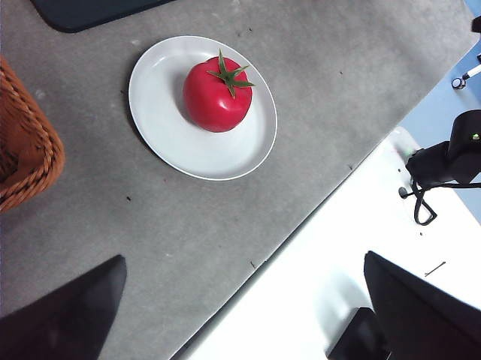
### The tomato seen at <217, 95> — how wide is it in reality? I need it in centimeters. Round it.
8 cm

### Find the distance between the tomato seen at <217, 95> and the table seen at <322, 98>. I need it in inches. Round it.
9 in

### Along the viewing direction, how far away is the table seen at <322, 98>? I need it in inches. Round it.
21 in

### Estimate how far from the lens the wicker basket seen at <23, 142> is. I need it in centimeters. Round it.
29 cm

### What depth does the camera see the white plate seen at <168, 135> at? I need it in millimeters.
393 mm

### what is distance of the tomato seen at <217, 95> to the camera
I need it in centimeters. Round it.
36 cm

